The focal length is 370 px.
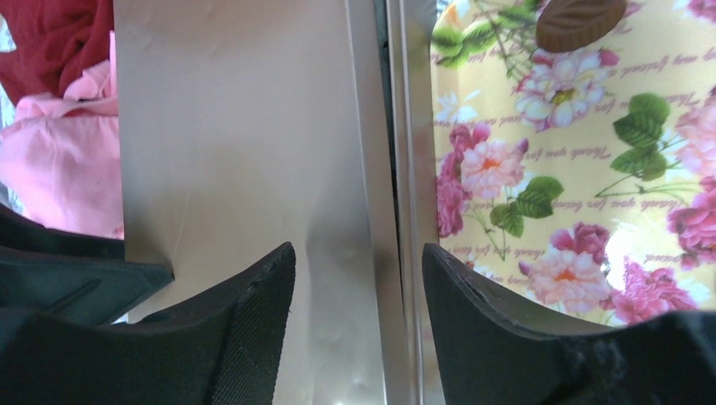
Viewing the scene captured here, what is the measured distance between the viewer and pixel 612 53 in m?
0.160

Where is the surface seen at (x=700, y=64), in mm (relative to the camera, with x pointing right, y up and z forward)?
(136, 57, 145)

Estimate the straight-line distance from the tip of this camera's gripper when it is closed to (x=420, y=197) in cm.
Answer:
4.9

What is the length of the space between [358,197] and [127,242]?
17.1cm

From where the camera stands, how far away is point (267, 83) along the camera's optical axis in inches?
7.38

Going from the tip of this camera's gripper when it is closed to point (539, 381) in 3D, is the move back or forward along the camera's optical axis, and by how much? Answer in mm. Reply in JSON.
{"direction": "back", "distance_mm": 94}

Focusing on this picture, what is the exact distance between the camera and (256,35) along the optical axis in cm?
18.8

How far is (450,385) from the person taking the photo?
4.09 inches

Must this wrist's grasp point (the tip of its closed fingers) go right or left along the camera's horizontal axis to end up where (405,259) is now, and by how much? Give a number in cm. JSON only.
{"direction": "right", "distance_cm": 2.3}

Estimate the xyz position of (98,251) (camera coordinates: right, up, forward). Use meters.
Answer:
(-0.183, -0.031, 0.251)

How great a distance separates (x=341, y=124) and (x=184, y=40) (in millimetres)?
116

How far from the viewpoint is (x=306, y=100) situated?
0.179 meters

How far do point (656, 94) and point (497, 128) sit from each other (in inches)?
2.56

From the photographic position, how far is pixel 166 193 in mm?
223

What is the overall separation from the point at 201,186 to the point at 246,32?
8.8cm

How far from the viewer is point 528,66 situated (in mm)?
178

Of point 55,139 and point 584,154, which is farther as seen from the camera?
point 55,139

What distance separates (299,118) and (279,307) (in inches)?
3.89

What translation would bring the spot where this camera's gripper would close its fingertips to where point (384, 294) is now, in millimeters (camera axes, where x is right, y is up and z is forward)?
(12, -24, 28)

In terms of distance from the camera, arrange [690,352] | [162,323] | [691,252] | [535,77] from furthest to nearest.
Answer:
[535,77] > [691,252] > [162,323] > [690,352]

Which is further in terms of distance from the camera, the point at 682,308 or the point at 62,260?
the point at 62,260

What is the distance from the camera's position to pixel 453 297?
99 mm

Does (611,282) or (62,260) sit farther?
(62,260)

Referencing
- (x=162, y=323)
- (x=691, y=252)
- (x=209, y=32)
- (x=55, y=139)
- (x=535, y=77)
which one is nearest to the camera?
(x=162, y=323)

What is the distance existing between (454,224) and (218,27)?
16.8 cm

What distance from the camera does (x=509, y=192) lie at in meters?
0.186

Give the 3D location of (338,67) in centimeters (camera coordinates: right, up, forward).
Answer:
(-1.1, 6.6, 17.3)
